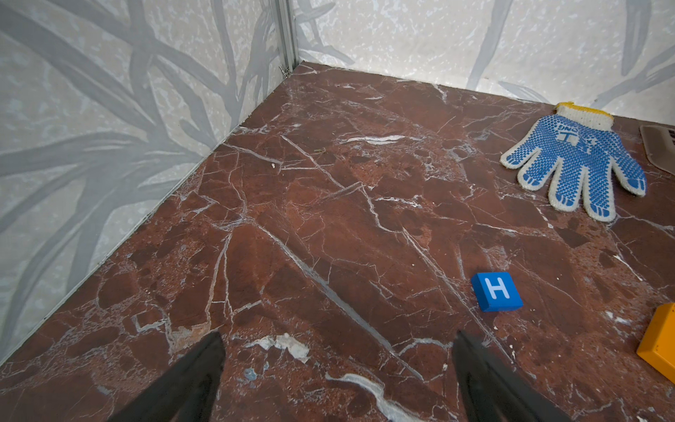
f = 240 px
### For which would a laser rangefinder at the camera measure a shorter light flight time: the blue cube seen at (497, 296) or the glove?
the blue cube

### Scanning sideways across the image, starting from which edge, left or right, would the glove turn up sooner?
right

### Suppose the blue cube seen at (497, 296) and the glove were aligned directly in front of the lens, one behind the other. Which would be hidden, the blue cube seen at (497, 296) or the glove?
the glove

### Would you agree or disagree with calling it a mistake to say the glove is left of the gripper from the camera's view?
agree

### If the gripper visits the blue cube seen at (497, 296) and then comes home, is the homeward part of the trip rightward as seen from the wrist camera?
no

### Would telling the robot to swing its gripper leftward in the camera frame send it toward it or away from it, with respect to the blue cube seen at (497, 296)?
away from it

